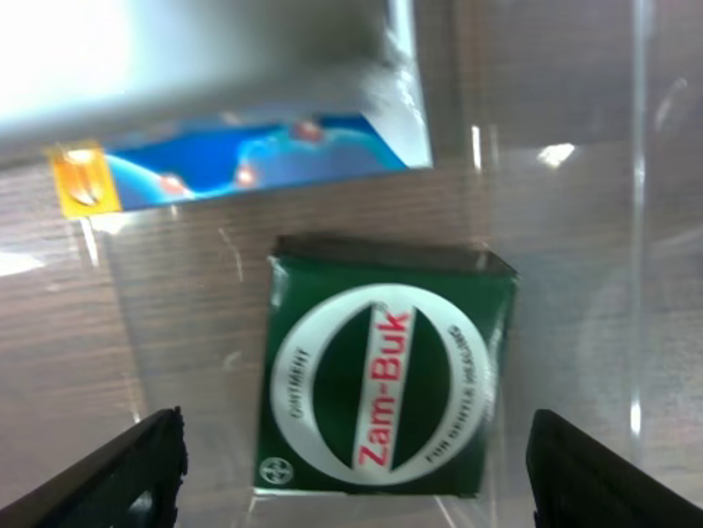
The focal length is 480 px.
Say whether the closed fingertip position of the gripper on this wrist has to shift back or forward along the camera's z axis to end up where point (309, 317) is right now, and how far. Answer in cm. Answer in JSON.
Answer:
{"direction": "forward", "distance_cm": 2.1}

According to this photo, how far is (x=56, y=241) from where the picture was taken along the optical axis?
0.461 ft

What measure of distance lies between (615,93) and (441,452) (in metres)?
0.12

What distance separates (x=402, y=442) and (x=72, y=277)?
107 mm

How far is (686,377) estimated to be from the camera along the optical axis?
15.9 centimetres

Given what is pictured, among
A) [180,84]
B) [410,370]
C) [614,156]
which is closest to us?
[180,84]

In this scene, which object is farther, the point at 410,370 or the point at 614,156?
the point at 614,156

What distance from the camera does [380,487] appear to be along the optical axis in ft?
0.41

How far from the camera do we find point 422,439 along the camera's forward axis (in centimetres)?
12.4

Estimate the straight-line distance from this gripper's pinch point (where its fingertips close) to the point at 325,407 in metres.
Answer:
0.03

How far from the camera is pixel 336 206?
142mm

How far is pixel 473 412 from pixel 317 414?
41mm

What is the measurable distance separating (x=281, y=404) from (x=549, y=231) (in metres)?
0.10

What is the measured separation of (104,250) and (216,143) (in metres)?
0.06

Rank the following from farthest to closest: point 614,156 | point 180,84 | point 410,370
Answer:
point 614,156, point 410,370, point 180,84

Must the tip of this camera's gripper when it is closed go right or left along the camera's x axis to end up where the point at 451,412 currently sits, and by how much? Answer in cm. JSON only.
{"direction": "right", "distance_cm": 2.5}

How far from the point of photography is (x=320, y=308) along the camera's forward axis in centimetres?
11.5

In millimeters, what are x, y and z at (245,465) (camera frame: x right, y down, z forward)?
(-35, 67, 158)

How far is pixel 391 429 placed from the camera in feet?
0.40

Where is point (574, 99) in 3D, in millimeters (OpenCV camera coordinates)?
(66, -48, 138)

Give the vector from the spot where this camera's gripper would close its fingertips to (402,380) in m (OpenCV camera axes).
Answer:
(0.012, -0.005, 0.025)

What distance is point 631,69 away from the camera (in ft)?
0.45

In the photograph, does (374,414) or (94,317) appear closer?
(374,414)

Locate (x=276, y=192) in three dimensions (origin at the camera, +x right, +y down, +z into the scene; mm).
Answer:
(-22, -21, 140)

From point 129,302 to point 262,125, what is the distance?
0.08 metres

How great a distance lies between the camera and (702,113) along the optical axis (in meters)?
0.14

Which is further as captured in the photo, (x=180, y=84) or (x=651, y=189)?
(x=651, y=189)
